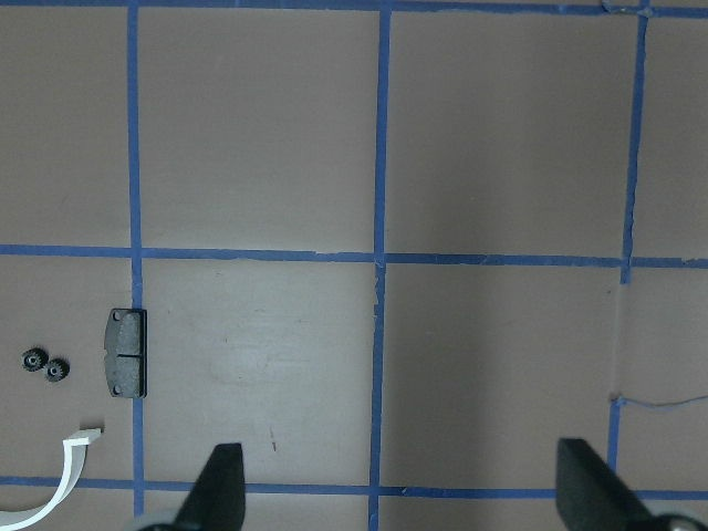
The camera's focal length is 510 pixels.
How far is it from the point at (548, 501) over to the point at (276, 28), in cm? Round it.
54 centimetres
is the point at (548, 501) more distant from the lens than the point at (225, 474)
yes
The point at (49, 121) and the point at (373, 30): distance, in cm? Round it.
33 centimetres
Please report the distance between the lens and the point at (49, 121). Answer in cm. Round it.
50 centimetres
Range to the point at (447, 152), in cm? Round it.
50 centimetres
Estimate the distance between the camera and the point at (276, 28). Answer in cm. Round it.
49 centimetres
Range to the point at (350, 31), in cm? Round it.
49 centimetres
